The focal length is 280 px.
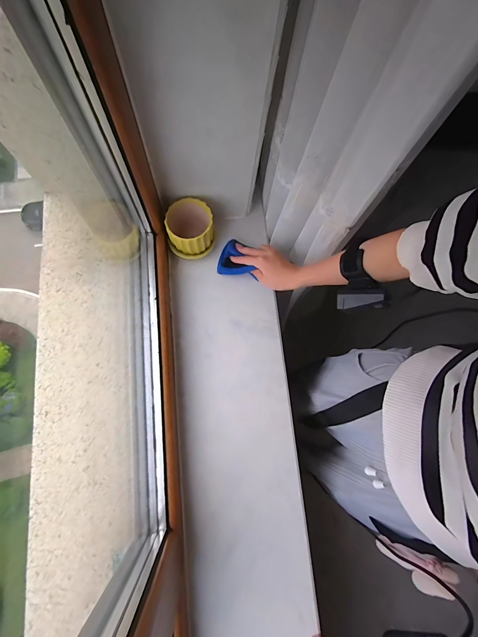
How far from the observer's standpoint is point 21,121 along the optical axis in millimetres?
373

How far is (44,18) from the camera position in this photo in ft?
0.780

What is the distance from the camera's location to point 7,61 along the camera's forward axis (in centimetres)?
31.1

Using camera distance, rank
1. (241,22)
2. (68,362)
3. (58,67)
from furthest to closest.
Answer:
(68,362) → (241,22) → (58,67)

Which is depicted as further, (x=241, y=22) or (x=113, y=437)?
(x=113, y=437)

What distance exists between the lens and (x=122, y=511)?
46.1cm

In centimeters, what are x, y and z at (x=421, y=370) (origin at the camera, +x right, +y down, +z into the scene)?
(22.9, 6.6, 34.6)

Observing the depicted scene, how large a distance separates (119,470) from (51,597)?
0.213 metres

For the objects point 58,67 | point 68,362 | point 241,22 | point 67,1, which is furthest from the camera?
point 68,362

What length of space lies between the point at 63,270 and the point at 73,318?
0.104m

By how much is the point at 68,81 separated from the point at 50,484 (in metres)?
0.579

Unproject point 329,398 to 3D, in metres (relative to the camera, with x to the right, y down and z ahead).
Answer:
(0.160, 0.142, 0.487)

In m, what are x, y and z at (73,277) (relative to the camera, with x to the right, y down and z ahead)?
(-0.333, -0.080, 0.581)

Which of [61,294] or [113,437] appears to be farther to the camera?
[61,294]

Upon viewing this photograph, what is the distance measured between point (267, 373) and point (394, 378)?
0.712ft

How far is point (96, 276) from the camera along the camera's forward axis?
580 mm

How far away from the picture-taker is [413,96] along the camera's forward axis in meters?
0.302

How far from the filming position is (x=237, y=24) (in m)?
0.308

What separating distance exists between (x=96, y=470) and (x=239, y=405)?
277mm

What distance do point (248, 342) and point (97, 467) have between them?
0.348 meters

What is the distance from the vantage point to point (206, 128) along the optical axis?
1.380 feet

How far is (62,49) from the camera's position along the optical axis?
25.9 centimetres

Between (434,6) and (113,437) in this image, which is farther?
(113,437)
